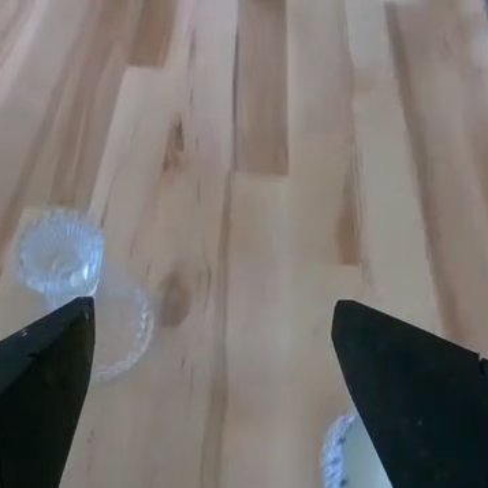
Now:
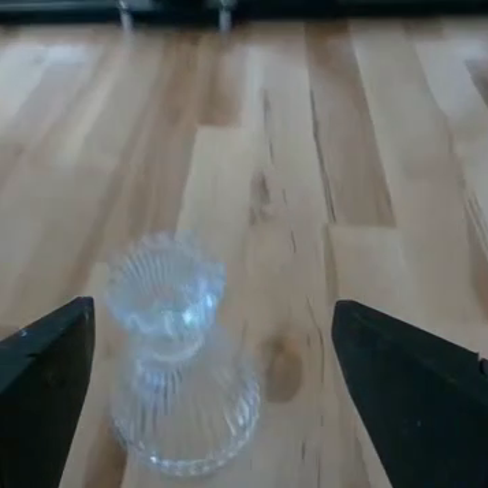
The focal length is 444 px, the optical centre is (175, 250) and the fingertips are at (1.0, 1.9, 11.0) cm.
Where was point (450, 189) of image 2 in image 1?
[339, 143]
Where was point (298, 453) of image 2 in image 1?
[179, 364]
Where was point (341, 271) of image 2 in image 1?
[234, 217]
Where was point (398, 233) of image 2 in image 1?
[287, 182]
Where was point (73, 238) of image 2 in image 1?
[3, 183]
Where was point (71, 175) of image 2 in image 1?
[2, 117]
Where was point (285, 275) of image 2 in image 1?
[187, 219]
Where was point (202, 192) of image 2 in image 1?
[124, 137]
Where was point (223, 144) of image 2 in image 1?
[147, 88]
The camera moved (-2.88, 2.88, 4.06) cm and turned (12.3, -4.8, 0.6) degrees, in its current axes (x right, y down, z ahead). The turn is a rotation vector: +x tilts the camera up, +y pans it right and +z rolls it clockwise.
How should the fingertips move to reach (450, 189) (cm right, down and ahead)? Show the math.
In image 1: (339, 143)
Lens distortion: small
Without the rotation = (339, 143) rotated by (-12.3, 4.8, -0.6) degrees = (377, 236)
Shift in x = 377 − 450 = -73 px
Pixels from centre = 377 − 175 = 202 px
Depth = (focal length × move right − pixels from centre × move ahead) / shift = (444 × (-2.88) − 202 × 4.06) / (-73) = (-1278.72 − 820.12) / (-73) = -2098.84 / (-73) = 28.8 cm
Right of the camera ≈ 18.1 cm
Down from the camera ≈ -4.0 cm
From the fingertips = (right, down, depth) − fingertips = (18.1, -4.0, 28.8) − (1.0, 1.9, 11.0) = (17.1, -5.9, 17.8) cm
Between the fingers? no
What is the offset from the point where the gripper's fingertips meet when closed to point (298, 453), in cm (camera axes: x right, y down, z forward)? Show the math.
In image 1: (179, 364)
Lens distortion: small
Without the rotation = (179, 364) rotated by (-12.3, 4.8, -0.6) degrees = (220, 474)
Shift in x = 220 − 298 = -78 px
Pixels from centre = 220 − 175 = 45 px
Depth = (focal length × move right − pixels from centre × move ahead) / shift = (444 × (-2.88) − 45 × 4.06) / (-78) = (-1278.72 − 182.7) / (-78) = -1461.42 / (-78) = 18.7 cm
Right of the camera = (x − centre x) × depth / focal length = (298 − 175) × 18.7 / 444 = 5.2 cm
Down from the camera = (y − centre y) × depth / focal length = (453 − 250) × 18.7 / 444 = 8.5 cm
From the fingertips = (right, down, depth) − fingertips = (5.2, 8.5, 18.7) − (1.0, 1.9, 11.0) = (4.2, 6.6, 7.7) cm
Between the fingers? no
